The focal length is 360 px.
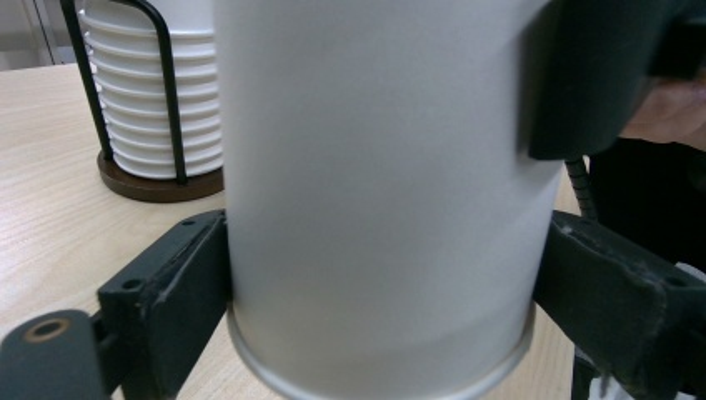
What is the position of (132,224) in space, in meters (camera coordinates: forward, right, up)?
(0.232, -0.143, -0.015)

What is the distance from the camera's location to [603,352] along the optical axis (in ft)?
0.224

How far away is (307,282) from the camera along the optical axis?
0.209 feet

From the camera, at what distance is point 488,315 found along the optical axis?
0.068m

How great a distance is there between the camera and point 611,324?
66 millimetres

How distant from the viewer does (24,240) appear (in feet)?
0.681

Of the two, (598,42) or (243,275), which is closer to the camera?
(598,42)

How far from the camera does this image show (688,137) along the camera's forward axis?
0.505 feet

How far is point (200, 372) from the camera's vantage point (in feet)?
0.530

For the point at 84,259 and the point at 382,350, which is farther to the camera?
the point at 84,259

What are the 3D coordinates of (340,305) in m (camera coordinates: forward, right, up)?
(0.063, -0.002, -0.018)

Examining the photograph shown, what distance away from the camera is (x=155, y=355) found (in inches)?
2.46

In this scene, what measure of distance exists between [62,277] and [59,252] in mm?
22

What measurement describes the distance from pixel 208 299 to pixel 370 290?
3.9 cm

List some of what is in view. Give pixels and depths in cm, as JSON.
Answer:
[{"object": "cup", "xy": [375, 207], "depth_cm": 5.6}]

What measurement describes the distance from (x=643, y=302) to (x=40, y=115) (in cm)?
44.1

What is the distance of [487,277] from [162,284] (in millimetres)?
58
